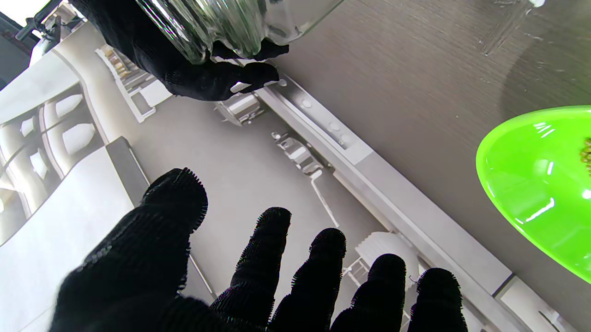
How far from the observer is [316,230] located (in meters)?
0.494

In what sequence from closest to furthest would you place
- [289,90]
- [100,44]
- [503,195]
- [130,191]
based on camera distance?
[503,195] → [130,191] → [289,90] → [100,44]

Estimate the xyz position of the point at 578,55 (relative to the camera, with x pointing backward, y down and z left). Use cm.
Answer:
(-14.9, -7.3, -17.6)

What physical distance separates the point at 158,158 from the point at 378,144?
51.6cm

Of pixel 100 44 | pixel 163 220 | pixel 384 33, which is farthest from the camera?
pixel 100 44

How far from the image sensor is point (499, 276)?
423 mm

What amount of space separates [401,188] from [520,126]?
1.224 feet

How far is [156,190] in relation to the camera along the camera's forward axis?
0.073 meters

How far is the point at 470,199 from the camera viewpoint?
369 millimetres

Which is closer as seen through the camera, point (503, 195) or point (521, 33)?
point (521, 33)

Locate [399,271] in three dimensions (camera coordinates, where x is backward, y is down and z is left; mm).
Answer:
(-128, 49, -56)

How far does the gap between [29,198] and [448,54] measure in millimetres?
916

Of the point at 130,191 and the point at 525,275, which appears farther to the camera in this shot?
the point at 130,191

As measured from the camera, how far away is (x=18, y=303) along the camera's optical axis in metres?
0.535

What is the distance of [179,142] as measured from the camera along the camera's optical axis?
25.03 inches

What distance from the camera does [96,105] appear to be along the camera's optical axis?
0.735 metres

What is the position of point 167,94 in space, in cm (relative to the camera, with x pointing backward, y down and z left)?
(-71.3, -23.1, 34.3)

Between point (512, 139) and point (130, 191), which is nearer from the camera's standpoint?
point (512, 139)

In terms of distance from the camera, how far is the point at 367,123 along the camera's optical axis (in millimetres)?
478

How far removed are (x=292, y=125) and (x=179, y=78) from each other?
459 mm

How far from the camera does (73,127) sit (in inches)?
27.84

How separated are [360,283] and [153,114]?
0.657 m

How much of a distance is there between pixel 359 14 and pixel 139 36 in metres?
0.233
